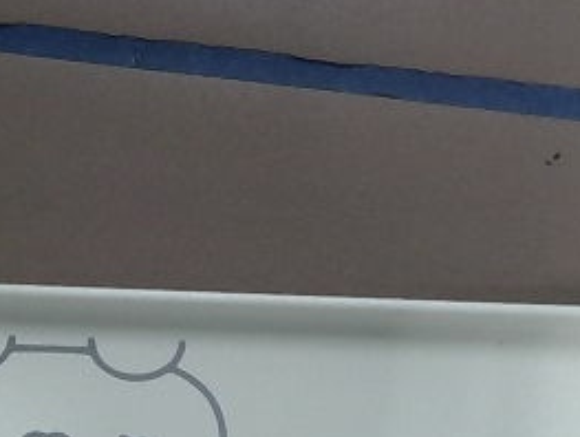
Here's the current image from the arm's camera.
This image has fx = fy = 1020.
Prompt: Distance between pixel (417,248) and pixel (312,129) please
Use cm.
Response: 5 cm

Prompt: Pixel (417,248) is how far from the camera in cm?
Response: 31 cm

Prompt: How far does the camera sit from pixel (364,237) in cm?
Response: 31 cm

